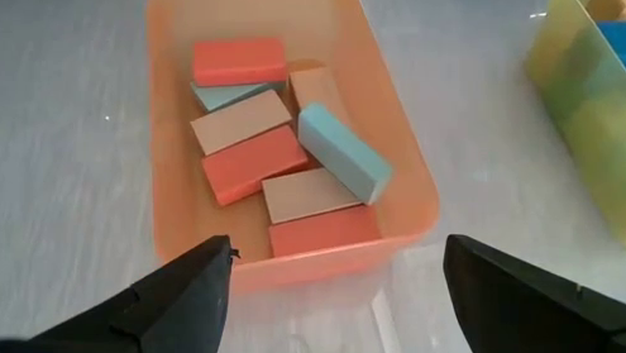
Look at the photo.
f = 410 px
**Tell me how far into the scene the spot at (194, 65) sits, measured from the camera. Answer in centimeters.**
roughly 26.5 cm

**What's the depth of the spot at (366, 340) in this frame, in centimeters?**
roughly 21.8 cm

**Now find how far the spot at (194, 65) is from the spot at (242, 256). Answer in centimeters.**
roughly 12.7 cm

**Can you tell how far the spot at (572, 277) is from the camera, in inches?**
roughly 9.5 in

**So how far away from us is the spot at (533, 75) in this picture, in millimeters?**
roughly 316 mm

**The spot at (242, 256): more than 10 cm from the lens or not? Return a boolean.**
true

